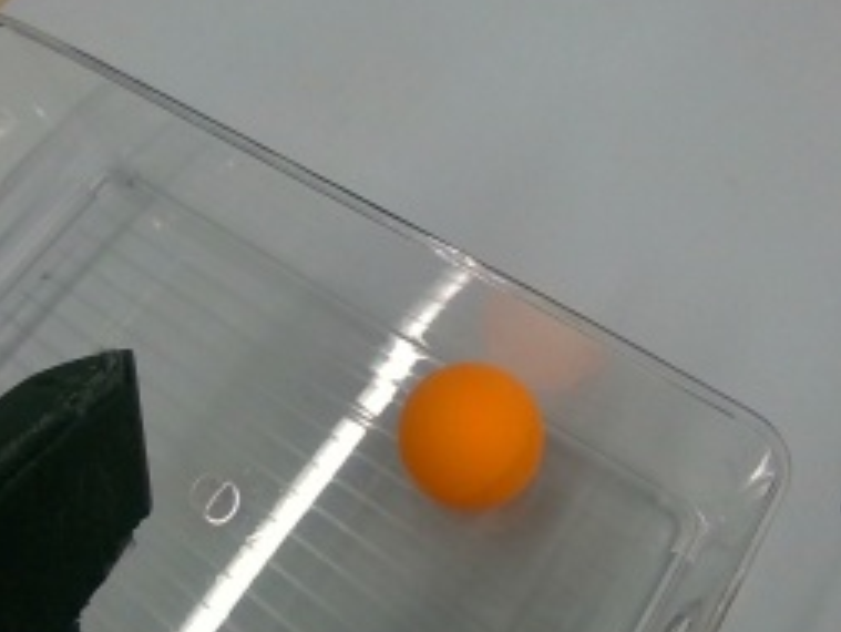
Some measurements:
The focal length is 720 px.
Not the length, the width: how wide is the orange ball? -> Maybe 3.9 centimetres.
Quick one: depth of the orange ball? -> Close to 19.0 centimetres.
